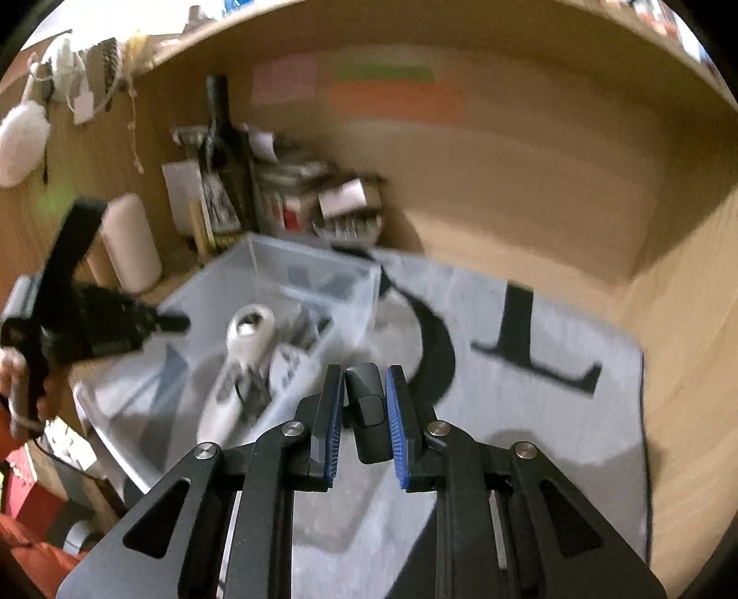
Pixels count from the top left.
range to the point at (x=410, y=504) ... 17.1 cm
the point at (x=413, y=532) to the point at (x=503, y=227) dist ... 40.1 cm
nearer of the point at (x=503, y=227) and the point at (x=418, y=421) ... The point at (x=418, y=421)
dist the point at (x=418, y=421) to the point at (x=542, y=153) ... 39.2 cm
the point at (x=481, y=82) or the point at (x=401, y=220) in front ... The point at (x=481, y=82)
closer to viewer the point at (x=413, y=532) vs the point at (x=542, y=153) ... The point at (x=413, y=532)
